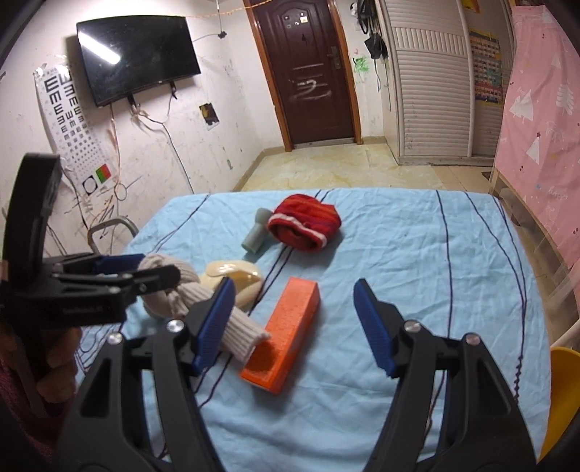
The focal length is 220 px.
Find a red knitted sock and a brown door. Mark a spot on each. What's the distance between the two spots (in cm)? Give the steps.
Red knitted sock: at (306, 227), depth ≈ 22.4 cm
Brown door: at (308, 73), depth ≈ 195.6 cm
Gap in the image plane ≈ 165.8 cm
Depth gap = 195.6 - 22.4 = 173.2 cm
Total distance = sqrt(gap in the image plane^2 + depth gap^2) = sqrt(165.8^2 + 173.2^2) = 239.8 cm
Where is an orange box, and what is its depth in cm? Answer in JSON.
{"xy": [286, 334], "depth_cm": 14.2}
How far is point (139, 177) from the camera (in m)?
0.967
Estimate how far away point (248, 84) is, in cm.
206.2
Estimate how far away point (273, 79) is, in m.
2.013
